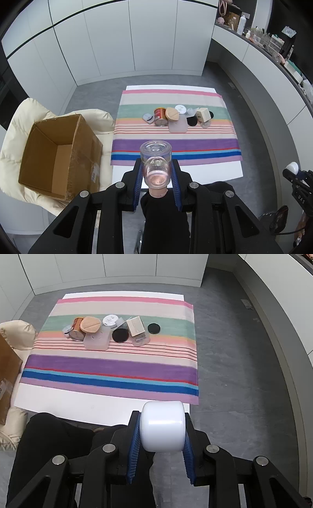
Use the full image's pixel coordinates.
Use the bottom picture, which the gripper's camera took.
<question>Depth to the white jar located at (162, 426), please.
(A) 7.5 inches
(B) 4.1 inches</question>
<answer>B</answer>
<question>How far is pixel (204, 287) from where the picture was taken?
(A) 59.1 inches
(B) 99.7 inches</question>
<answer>A</answer>
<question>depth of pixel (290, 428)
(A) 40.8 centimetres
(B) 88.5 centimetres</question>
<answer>B</answer>
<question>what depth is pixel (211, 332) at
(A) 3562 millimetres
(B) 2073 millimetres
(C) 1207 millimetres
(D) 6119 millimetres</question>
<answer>C</answer>
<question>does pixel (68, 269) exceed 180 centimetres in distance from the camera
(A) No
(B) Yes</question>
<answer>A</answer>
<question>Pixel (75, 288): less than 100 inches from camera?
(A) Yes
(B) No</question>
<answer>A</answer>
